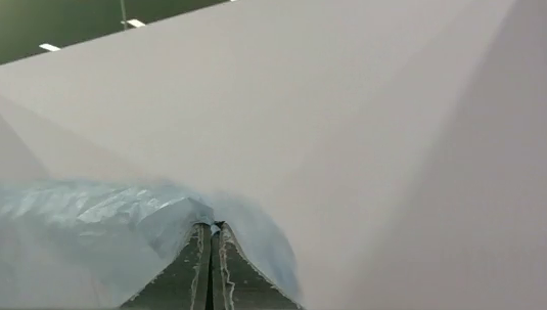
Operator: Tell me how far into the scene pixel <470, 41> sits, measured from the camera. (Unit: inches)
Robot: 29.4in
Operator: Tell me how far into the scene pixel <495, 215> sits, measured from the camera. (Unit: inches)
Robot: 29.2in
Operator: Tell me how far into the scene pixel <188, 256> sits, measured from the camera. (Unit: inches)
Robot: 4.1in
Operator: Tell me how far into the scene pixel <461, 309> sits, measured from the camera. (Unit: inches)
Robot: 29.7in
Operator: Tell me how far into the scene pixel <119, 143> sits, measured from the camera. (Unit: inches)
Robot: 35.5in
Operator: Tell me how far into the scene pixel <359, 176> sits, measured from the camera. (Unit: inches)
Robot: 31.1in
